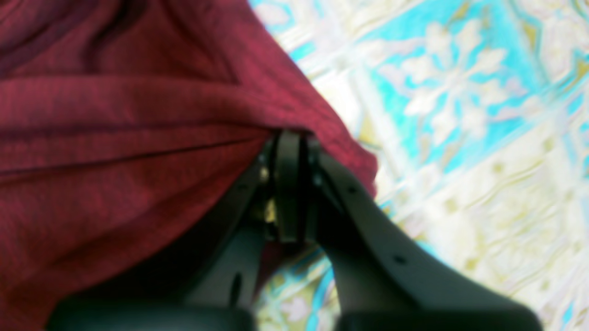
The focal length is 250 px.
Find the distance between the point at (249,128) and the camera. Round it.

around 12 cm

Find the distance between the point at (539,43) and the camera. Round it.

around 14 cm

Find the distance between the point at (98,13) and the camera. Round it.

around 11 cm

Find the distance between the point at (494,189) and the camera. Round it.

around 14 cm

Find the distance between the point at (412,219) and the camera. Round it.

around 13 cm

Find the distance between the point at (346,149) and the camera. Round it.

around 13 cm

